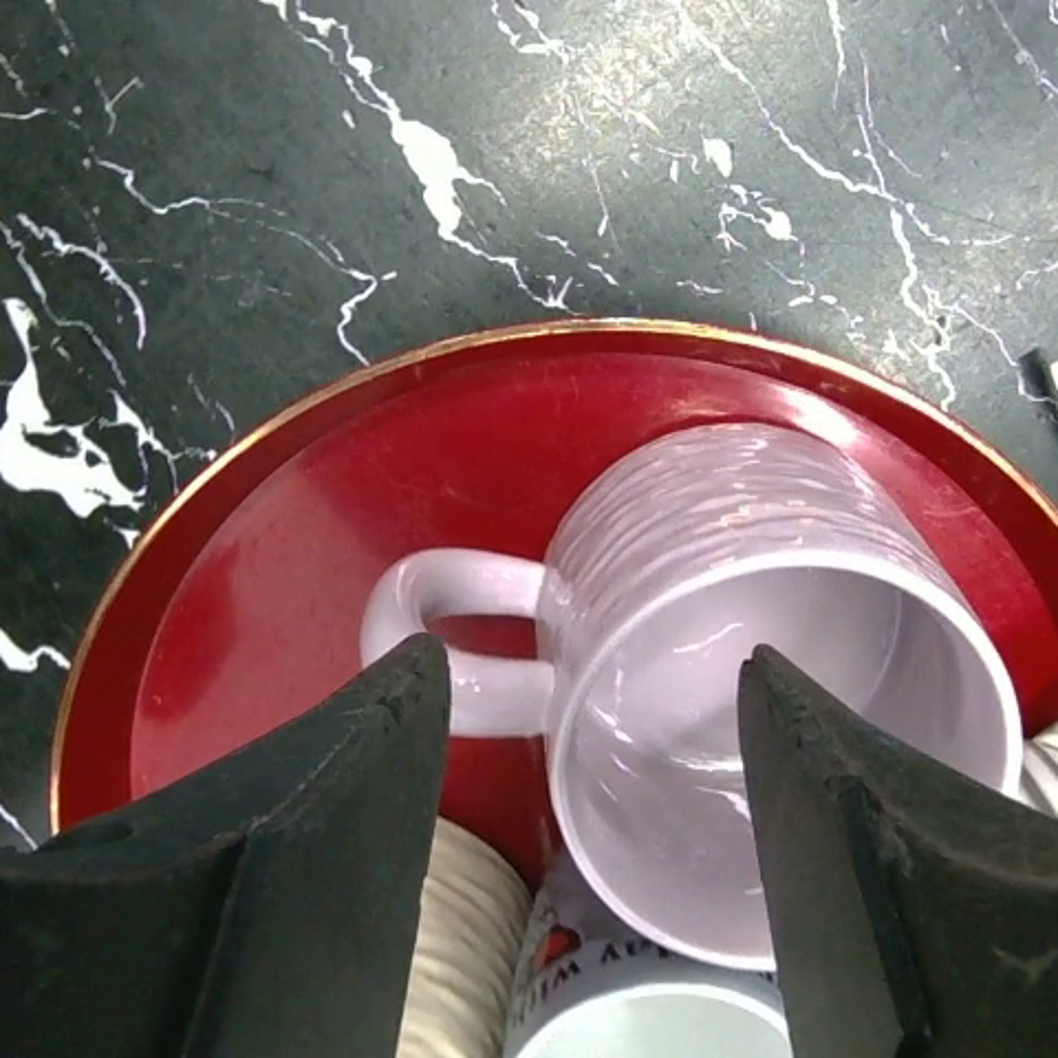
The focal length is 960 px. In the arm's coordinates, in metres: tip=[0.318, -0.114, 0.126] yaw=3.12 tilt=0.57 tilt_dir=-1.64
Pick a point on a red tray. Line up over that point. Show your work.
Red tray: at (437, 452)
Spot straight below the gripper: (584, 534)
Gap right in the picture ≈ -0.037 m
Gap up in the picture ≈ 0.008 m
Picture right, in the arm's axes = (cos(yaw), sin(yaw)) = (cos(3.12), sin(3.12)) = (-1.000, 0.022)
Picture up, in the arm's axes = (-sin(yaw), cos(yaw)) = (-0.022, -1.000)
Move = gap right × picture right + gap up × picture up = -0.037 × (-1.000, 0.022) + 0.008 × (-0.022, -1.000) = (0.037, -0.009) m
Target = tip + move = (0.318, -0.114) + (0.037, -0.009) = (0.355, -0.123) m
Distance to move = √(0.037² + (-0.009)²) = 0.038 m
Already lined up (within 0.02 m)? 0.038 ≥ 0.02, so no
